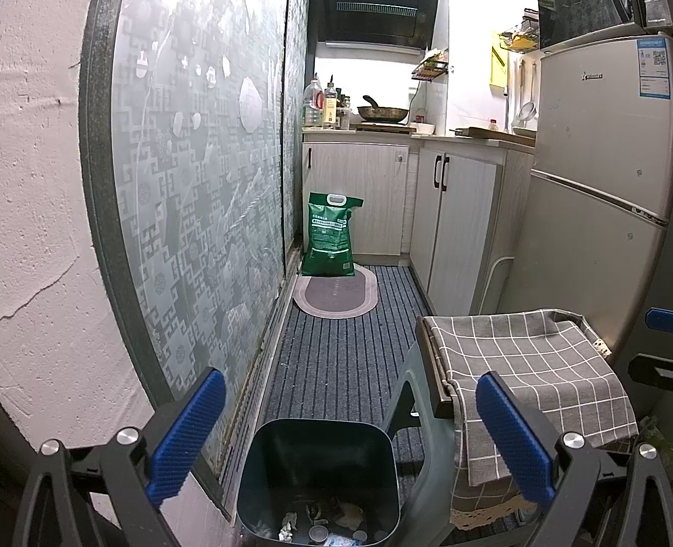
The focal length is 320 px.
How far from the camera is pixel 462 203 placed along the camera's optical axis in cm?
93.4

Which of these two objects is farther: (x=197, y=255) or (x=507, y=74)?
(x=507, y=74)

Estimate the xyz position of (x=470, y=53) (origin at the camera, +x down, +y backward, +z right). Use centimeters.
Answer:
(-115.4, -122.8, 68.4)

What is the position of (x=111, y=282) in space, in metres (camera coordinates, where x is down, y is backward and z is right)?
(0.007, -0.246, -0.217)

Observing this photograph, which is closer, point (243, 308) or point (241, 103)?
point (241, 103)

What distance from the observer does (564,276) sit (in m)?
0.497

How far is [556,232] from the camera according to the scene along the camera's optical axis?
1.728ft

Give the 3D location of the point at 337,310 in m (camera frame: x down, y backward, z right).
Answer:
(0.157, -1.332, 0.004)

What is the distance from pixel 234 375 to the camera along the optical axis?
0.657 metres

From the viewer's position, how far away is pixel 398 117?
64.64 inches

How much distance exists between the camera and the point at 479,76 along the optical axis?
1.279 metres

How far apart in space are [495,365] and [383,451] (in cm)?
23.6

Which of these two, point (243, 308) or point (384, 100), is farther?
point (384, 100)

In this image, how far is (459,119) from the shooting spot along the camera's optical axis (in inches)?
54.50

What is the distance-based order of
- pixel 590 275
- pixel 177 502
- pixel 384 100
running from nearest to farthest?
1. pixel 177 502
2. pixel 590 275
3. pixel 384 100

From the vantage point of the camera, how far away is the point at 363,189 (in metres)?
1.580

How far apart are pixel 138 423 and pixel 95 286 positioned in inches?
5.51

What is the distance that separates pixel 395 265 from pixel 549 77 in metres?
1.357

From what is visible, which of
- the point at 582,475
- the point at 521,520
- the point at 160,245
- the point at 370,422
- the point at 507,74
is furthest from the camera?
the point at 507,74

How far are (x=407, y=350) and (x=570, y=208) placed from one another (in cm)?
76.7

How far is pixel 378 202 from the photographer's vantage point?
161.1cm

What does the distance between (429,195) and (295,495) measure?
1.235m

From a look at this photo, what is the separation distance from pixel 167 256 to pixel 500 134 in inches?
31.36
